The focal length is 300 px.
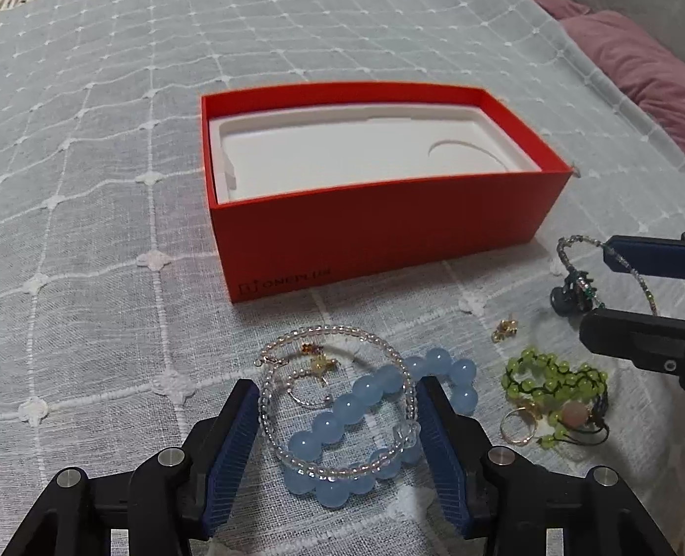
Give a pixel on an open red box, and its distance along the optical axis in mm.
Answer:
[380, 222], 143 mm

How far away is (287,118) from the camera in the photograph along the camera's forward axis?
175 millimetres

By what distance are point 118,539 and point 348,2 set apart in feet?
2.295

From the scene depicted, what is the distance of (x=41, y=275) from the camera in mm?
140

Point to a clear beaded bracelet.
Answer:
[335,399]

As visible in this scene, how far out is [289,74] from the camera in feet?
0.959

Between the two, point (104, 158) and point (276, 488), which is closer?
point (276, 488)

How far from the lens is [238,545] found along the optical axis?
93 mm

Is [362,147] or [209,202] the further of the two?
[362,147]

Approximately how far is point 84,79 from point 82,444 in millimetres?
387

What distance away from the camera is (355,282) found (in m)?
0.167

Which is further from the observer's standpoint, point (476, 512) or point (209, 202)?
point (209, 202)

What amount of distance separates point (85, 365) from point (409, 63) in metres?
0.414

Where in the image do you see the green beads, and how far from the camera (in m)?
(554, 384), 0.141 m

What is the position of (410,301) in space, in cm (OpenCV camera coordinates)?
(3.2, 1.1, 16.4)

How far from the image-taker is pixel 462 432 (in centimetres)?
8.4

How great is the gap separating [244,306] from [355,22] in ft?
1.621

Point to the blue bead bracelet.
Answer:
(370, 414)

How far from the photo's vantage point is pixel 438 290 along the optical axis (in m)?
0.170

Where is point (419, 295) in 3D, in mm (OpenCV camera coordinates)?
(37, 8, 167)

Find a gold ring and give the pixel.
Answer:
[517,426]

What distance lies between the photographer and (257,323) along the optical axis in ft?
0.485
